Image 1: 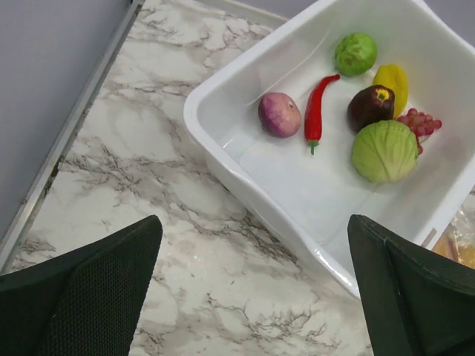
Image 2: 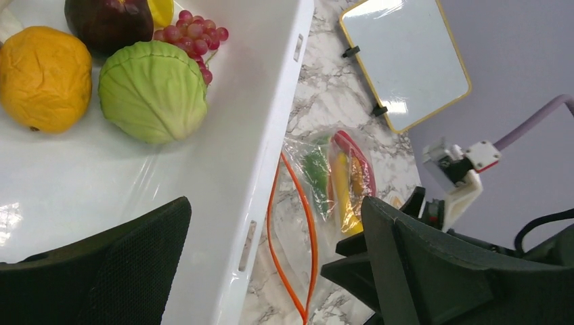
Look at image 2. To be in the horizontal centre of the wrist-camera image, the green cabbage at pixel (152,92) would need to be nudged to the right.
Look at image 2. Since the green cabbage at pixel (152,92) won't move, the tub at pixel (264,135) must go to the left in the image to meet it.
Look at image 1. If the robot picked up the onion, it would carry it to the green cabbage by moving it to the right in the frame.
